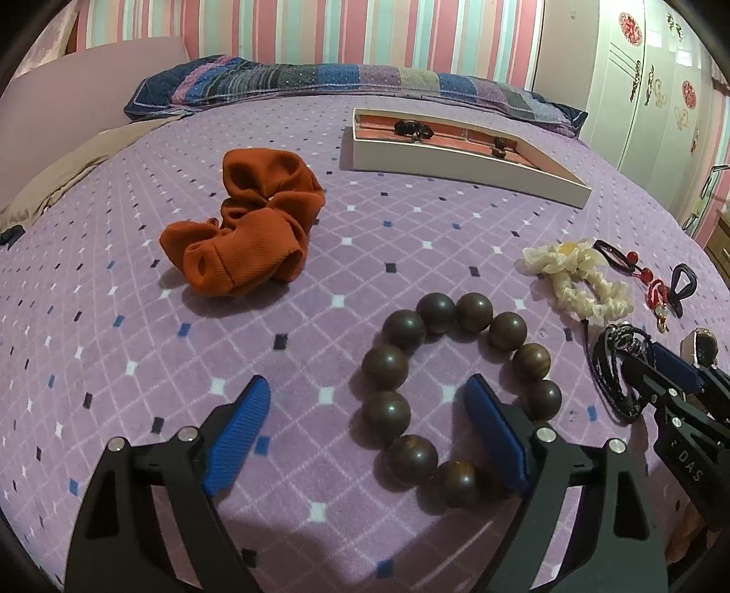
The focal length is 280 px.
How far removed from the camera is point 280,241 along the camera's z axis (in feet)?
0.397

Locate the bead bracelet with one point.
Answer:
(456, 392)

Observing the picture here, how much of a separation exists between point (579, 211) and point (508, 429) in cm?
35.6

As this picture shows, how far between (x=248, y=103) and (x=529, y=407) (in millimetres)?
1134

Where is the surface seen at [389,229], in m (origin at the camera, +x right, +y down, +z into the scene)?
(0.017, -0.049, 0.192)

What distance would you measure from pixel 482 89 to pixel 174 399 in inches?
53.86

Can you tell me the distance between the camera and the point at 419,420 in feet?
0.339

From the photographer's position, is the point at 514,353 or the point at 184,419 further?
the point at 514,353

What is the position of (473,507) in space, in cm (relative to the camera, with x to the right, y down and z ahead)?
(4.2, 8.0, 8.0)

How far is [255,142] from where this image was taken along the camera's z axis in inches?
14.37

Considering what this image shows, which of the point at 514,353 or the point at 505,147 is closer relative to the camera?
the point at 514,353

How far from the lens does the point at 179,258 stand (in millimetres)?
125

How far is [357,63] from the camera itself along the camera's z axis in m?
1.224

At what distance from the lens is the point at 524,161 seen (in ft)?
1.322

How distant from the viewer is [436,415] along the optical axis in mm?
105

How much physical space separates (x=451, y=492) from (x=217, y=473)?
75 mm

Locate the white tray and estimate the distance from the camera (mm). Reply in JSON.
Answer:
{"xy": [456, 162], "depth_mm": 265}

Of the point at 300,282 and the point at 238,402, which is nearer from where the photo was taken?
the point at 238,402

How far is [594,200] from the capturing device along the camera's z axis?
1.098ft
